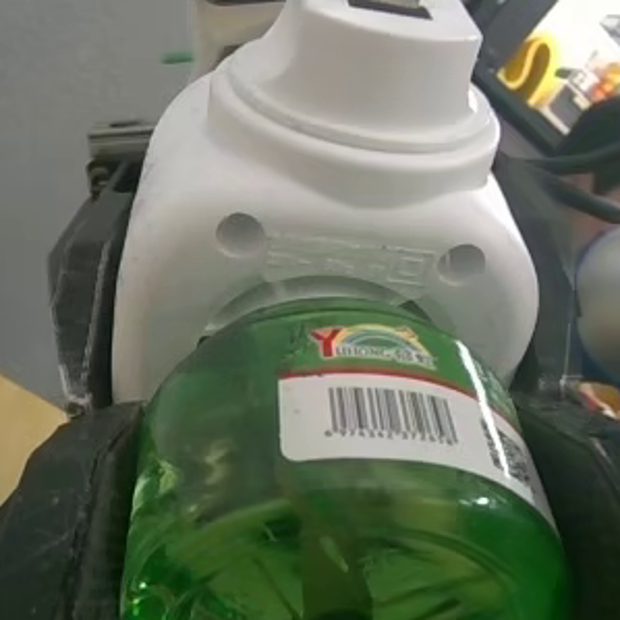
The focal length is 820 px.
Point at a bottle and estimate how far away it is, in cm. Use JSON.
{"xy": [345, 500], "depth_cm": 6.8}
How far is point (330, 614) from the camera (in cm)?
7.5
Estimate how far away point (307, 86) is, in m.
0.088
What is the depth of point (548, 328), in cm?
10.6
